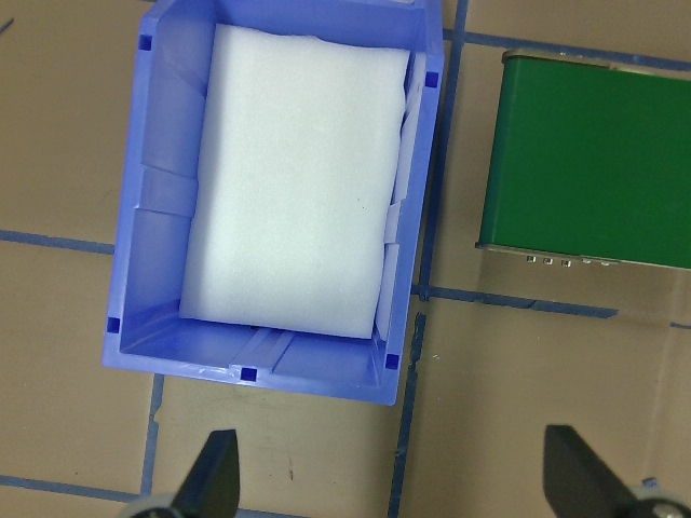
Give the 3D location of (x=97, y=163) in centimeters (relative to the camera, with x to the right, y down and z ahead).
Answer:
(-23.6, -9.0, 46.7)

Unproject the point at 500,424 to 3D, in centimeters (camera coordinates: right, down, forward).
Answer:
(14.2, 15.6, 47.2)

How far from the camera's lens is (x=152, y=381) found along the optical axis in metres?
0.48

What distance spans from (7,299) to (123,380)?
0.14 meters

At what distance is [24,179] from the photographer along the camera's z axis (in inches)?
18.47

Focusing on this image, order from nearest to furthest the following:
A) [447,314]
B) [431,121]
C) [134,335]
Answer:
[431,121] → [134,335] → [447,314]

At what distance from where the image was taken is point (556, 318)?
1.530ft

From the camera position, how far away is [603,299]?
464 mm

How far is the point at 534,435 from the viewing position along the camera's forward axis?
472 millimetres

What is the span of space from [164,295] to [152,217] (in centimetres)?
7.1

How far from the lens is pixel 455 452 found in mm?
474

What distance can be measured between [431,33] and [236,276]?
0.25 meters

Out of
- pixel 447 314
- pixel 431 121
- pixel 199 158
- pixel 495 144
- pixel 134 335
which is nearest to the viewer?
pixel 431 121

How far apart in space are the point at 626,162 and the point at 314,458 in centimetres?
37.5

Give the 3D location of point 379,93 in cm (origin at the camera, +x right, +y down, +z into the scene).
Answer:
(2.5, -14.3, 42.8)

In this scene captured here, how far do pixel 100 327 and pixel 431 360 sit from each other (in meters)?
0.32

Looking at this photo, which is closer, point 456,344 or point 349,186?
point 349,186

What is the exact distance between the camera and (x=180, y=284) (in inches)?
16.86

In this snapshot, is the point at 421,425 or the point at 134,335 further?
the point at 421,425

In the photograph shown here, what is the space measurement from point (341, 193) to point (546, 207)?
167 mm

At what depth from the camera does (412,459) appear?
1.558ft

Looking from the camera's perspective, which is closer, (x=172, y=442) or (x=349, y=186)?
(x=349, y=186)

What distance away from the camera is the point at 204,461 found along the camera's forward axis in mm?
122
